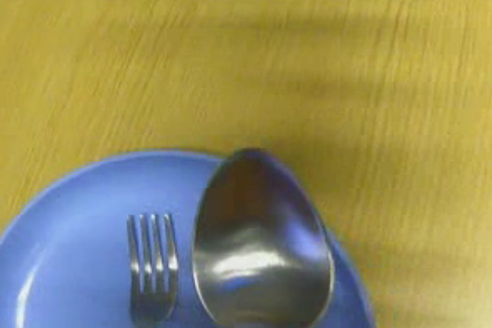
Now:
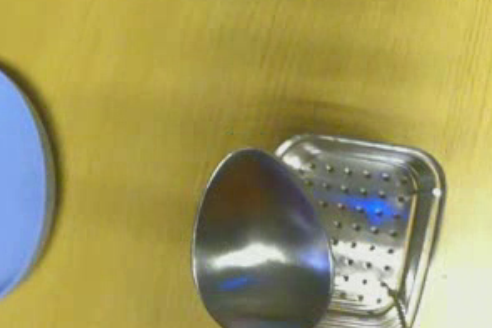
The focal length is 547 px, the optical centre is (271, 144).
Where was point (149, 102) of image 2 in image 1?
out of view
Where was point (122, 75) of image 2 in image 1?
[458, 180]
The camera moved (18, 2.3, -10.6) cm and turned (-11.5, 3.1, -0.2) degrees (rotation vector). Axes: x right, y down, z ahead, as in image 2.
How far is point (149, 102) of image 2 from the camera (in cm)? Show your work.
Same point in image 1: out of view, so can't triangulate
Depth ≈ 35.7 cm
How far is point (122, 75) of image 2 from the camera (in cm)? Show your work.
Same point in image 1: (458, 180)
Lens distortion: too large to triangulate
Depth ≈ 36.5 cm
